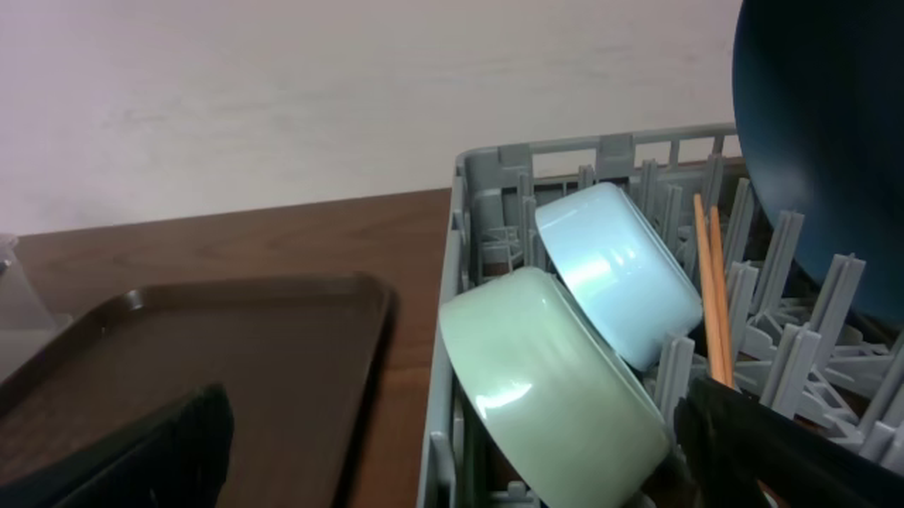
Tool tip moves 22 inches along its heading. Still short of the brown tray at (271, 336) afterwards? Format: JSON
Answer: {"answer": false}
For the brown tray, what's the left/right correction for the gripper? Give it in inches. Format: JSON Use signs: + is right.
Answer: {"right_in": -6.0}
